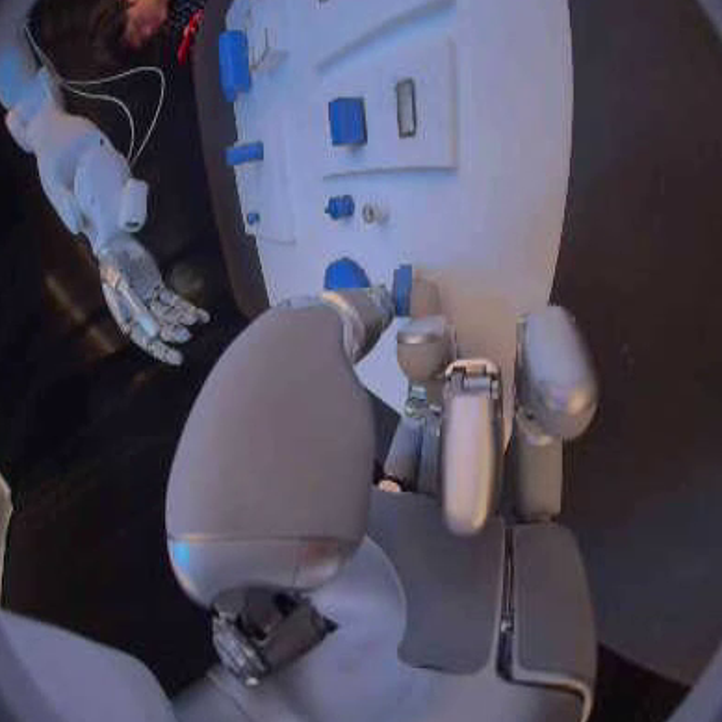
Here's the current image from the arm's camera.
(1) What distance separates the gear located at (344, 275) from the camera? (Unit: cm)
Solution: The depth is 19.2 centimeters.
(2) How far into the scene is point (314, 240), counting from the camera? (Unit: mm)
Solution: Somewhere near 230 millimeters.
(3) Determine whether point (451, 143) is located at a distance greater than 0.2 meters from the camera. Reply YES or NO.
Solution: NO
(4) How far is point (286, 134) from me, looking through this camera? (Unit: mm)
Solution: 187 millimeters from the camera.
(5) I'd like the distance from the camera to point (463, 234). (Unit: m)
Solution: 0.116 meters from the camera.
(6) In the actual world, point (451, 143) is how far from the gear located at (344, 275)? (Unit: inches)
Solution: I get 4.5 inches.
